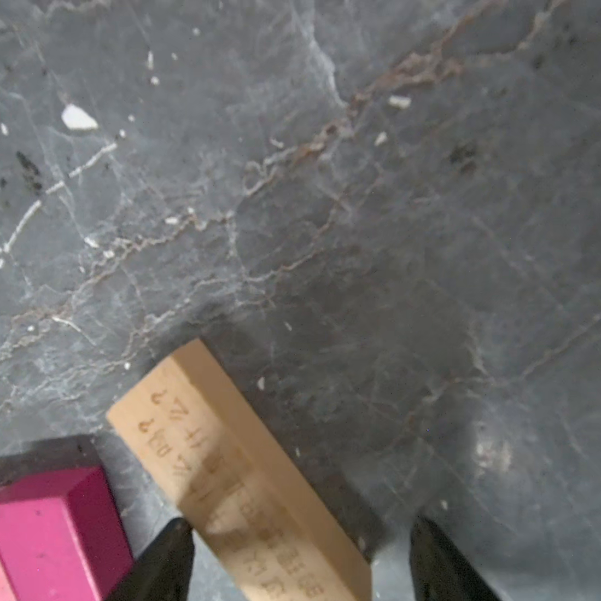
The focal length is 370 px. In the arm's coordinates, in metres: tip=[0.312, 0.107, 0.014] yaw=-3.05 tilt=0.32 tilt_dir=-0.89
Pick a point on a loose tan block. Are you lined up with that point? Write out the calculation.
Loose tan block: pixel (242, 480)
Going straight down, the gripper lands at: (307, 536)
Gap right in the image ≈ -0.014 m
Gap up in the image ≈ 0.018 m
Image right, in the arm's axes = (cos(yaw), sin(yaw)) = (cos(-3.05), sin(-3.05)) = (-0.996, -0.091)
Image up, in the arm's axes = (-sin(yaw), cos(yaw)) = (0.091, -0.996)
Move = gap right × image right + gap up × image up = -0.014 × (-0.996, -0.091) + 0.018 × (0.091, -0.996) = (0.016, -0.017) m
Goal = tip + move = (0.312, 0.107) + (0.016, -0.017) = (0.328, 0.090) m
Distance to move = √(0.016² + (-0.017)²) = 0.023 m
Lined up (within 0.02 m)? 0.023 ≥ 0.02, so no
